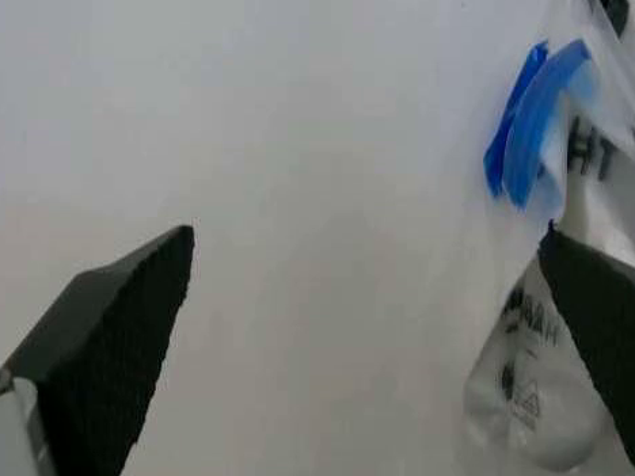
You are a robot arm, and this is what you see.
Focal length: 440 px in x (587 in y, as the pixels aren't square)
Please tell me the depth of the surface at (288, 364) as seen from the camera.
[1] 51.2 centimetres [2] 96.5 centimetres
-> [1]
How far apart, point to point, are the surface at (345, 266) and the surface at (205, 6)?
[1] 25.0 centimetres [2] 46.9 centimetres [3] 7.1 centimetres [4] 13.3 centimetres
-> [1]
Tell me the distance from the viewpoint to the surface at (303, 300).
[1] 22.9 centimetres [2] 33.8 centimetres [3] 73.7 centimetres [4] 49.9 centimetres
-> [4]
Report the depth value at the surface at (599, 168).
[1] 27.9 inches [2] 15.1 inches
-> [2]
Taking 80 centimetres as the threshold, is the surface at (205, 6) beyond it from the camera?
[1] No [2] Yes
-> [1]
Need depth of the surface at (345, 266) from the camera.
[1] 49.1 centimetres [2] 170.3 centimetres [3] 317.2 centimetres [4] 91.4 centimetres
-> [1]
